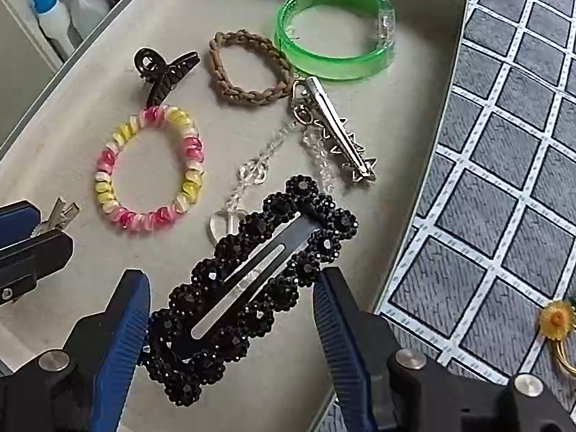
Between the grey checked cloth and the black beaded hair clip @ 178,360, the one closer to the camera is the black beaded hair clip.
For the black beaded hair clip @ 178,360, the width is 2.7 centimeters.
